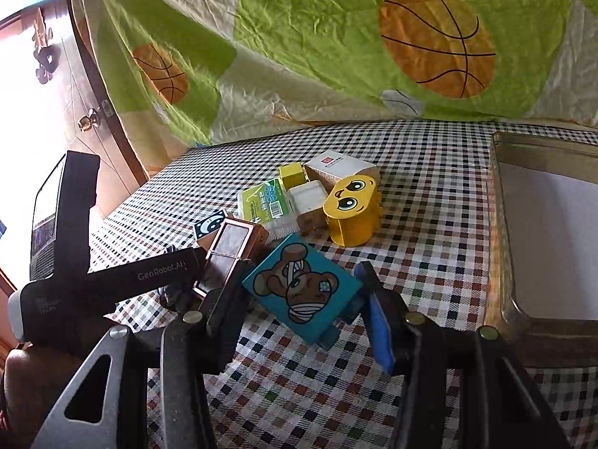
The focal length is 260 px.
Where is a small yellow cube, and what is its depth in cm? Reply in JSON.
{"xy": [293, 175], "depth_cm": 27.2}
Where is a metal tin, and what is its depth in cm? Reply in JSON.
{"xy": [506, 306], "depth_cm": 8.2}
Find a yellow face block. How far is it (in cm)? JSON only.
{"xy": [352, 211], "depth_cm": 19.6}
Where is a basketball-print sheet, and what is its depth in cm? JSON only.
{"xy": [341, 14], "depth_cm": 27.9}
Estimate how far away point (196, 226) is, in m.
0.242
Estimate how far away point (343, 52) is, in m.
0.317
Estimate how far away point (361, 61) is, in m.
0.315
